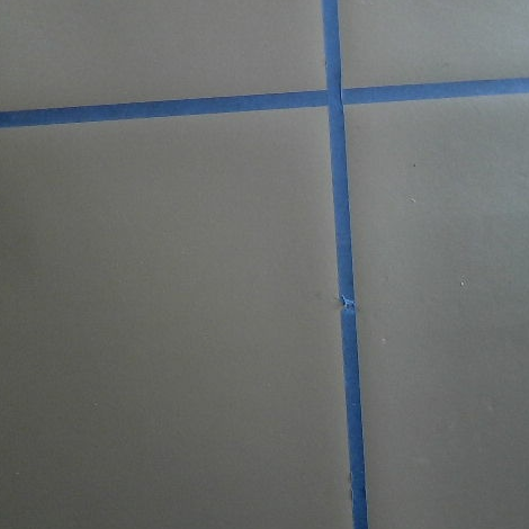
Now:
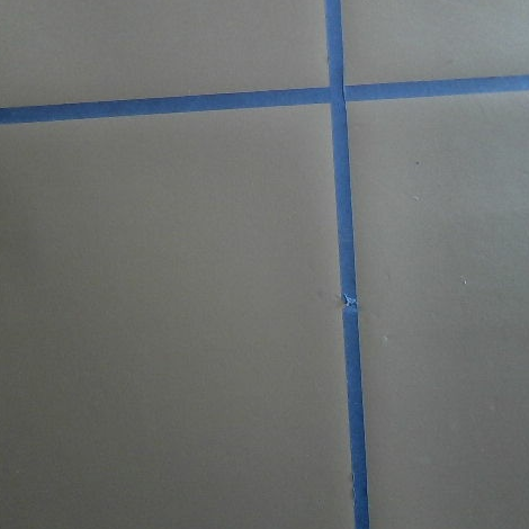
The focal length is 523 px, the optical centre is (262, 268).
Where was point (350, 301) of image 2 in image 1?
[348, 302]
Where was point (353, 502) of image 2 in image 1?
[352, 503]
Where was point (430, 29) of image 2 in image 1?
[427, 33]
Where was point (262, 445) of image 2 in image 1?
[261, 446]
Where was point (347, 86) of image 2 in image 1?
[344, 89]
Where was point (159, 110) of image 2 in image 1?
[157, 113]
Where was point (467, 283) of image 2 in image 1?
[464, 284]
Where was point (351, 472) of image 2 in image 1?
[350, 473]
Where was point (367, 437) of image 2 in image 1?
[365, 438]
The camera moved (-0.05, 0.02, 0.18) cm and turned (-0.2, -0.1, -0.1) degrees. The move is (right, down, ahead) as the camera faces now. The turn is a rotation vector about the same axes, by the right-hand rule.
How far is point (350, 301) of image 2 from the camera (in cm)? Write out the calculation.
Match in image 1: (348, 302)
Lens distortion: small
Corrected for the turn = (348, 302) rotated by (0.2, 0.1, 0.1) degrees = (349, 300)
Parallax in x = 349 - 350 = -1 px, too small to triangulate
Depth ~ 34.3 cm
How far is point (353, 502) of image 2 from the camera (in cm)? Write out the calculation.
Match in image 1: (352, 503)
Lens distortion: small
Corrected for the turn = (352, 503) rotated by (0.2, 0.1, 0.1) degrees = (352, 501)
Parallax in x = 352 - 353 = -1 px, too small to triangulate
Depth ~ 35.6 cm
